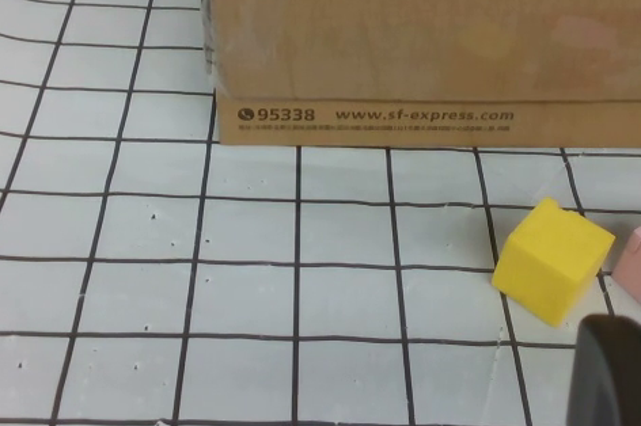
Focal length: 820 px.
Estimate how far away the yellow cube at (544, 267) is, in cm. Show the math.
Real span ~ 4.9 cm
Endpoints: (521, 303), (579, 216)
Apparent span = sqrt((579 - 521)**2 + (303 - 216)**2) = 105 px
Depth = focal length * real span / apparent span = 820 * 4.9 / 105 = 38.3 cm
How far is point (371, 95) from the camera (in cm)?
42.5
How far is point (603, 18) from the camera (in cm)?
39.2
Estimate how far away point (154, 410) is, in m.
0.345
